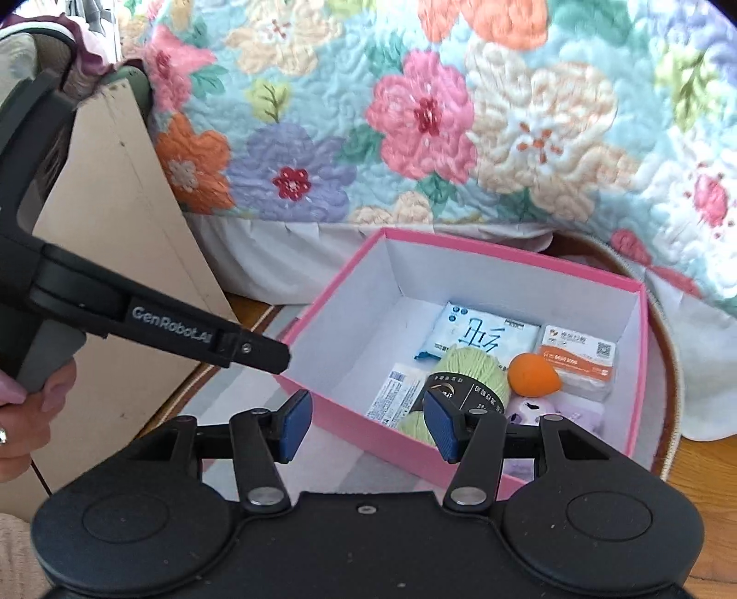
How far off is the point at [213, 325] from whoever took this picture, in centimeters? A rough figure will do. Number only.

12

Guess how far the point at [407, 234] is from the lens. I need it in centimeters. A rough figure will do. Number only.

36

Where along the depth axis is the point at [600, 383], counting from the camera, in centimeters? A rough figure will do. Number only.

26

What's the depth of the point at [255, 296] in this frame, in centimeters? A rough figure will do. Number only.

52

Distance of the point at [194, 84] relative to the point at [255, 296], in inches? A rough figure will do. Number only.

13

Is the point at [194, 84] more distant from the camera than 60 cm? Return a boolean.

false

